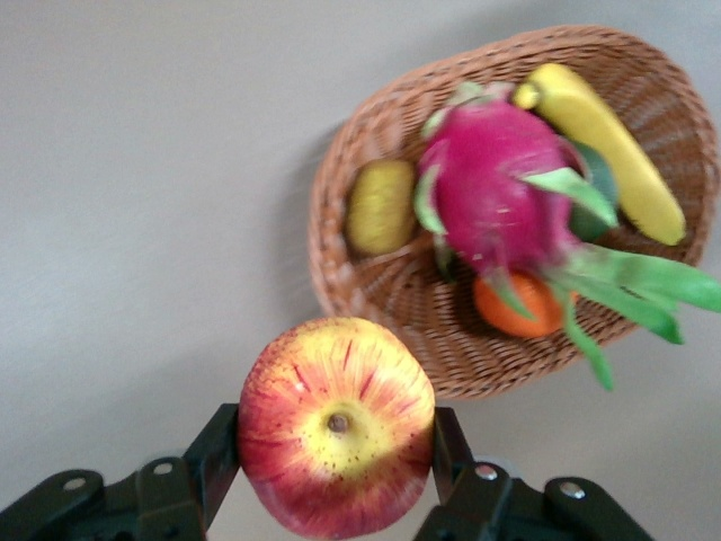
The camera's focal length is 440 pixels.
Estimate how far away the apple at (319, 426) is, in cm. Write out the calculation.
Actual span: about 6.1 cm
Edges: (239, 423), (431, 432)
Apparent span = sqrt((431 - 239)^2 + (432 - 423)^2) = 192 px
Distance from the camera = focal length * actual span / apparent span = 440 * 6.1 / 192 = 14.0 cm
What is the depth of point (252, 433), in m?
0.132
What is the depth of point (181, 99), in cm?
32.2
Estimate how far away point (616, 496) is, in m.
0.436
